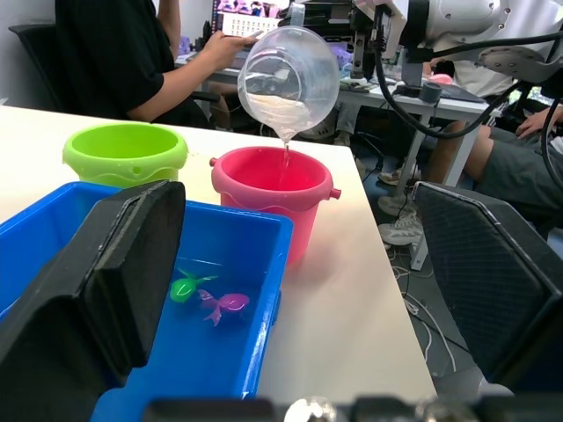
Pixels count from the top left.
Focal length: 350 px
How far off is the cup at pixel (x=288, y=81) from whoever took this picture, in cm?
34.1 cm

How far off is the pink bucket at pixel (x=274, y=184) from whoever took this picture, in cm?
40.5 cm

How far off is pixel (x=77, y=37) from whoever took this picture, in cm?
87.0 cm

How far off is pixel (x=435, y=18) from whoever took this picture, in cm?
30.1 cm

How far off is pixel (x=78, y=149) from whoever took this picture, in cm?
35.0 cm

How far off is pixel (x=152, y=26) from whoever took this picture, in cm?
95.1 cm

